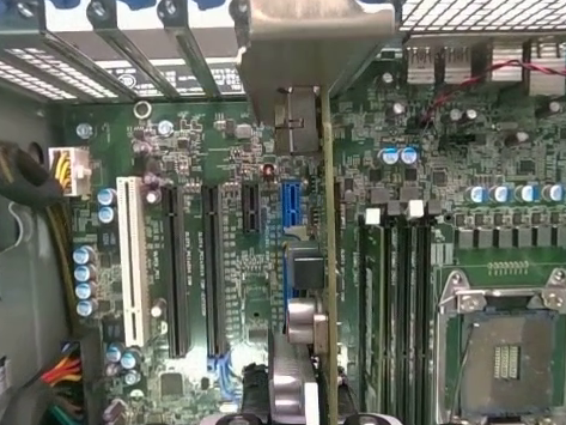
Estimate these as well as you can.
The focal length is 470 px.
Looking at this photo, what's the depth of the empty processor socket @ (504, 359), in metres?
About 0.255 metres.
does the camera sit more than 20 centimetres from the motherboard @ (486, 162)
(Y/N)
Y.
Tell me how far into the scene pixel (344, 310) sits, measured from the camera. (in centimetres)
About 25.1 centimetres.
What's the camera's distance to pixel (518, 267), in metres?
About 0.253 metres.
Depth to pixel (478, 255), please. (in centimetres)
About 25.2 centimetres.
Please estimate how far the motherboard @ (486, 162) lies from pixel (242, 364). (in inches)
About 6.6 inches.
